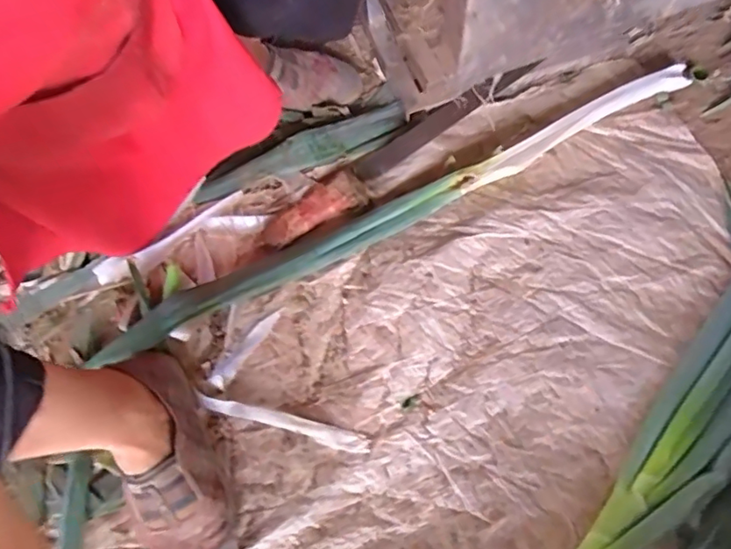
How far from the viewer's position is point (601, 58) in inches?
28.66

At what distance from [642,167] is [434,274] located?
11.64 inches

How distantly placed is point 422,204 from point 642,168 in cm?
27.6

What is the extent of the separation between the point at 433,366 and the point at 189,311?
261 millimetres

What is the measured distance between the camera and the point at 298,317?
23.69 inches

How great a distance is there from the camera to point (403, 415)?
0.556 m

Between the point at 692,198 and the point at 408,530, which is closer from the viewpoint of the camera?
the point at 408,530

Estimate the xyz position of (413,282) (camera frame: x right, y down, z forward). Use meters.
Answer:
(0.053, 0.009, 0.610)

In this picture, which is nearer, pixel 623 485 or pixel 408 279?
pixel 623 485

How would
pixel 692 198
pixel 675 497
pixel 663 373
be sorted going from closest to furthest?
pixel 675 497 → pixel 663 373 → pixel 692 198

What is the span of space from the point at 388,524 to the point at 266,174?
0.409 meters

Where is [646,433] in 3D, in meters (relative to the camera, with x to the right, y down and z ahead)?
(0.274, 0.155, 0.533)

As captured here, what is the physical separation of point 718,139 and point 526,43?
35.7 cm

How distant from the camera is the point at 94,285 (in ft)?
2.084

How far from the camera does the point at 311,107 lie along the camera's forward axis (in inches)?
27.60

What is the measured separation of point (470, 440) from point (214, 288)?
30.9 cm

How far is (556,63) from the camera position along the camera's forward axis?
2.246 feet

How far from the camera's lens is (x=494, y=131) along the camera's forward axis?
697 millimetres

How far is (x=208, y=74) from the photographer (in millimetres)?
483

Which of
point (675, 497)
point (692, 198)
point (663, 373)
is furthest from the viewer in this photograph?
point (692, 198)

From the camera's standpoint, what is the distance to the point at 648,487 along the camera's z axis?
19.60 inches

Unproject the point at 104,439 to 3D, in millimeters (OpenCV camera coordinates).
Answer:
(-213, 135, 447)

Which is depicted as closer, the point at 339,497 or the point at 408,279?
the point at 339,497
